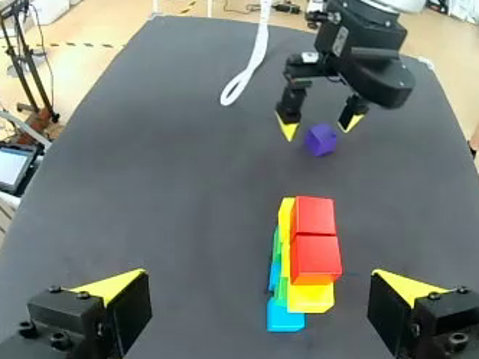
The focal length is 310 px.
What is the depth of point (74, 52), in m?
1.721
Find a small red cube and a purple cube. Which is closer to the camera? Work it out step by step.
Small red cube: pixel (313, 251), depth ≈ 20.4 cm
Purple cube: pixel (321, 142), depth ≈ 39.3 cm
Comparison: 20.4 < 39.3
Answer: small red cube
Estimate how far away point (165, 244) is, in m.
0.309
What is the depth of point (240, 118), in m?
0.438
